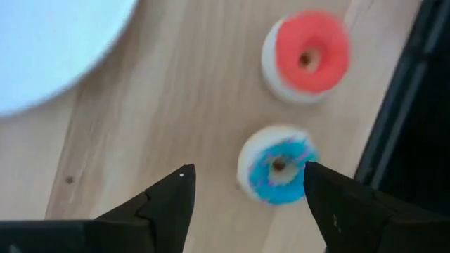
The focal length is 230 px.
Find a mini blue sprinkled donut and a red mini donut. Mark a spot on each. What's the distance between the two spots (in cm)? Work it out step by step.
Mini blue sprinkled donut: pixel (278, 148), depth ≈ 13.8 cm
Red mini donut: pixel (311, 31), depth ≈ 12.5 cm
Gap in the image plane ≈ 6.8 cm
Depth gap = 13.8 − 12.5 = 1.3 cm
Straight-line distance = √(gap in the image plane² + depth gap²) = √(6.8² + 1.3²) = 6.9 cm
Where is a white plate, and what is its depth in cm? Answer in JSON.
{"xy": [60, 34], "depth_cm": 12.2}
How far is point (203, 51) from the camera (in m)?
0.139
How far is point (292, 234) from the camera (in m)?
0.163
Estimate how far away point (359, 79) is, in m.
0.147
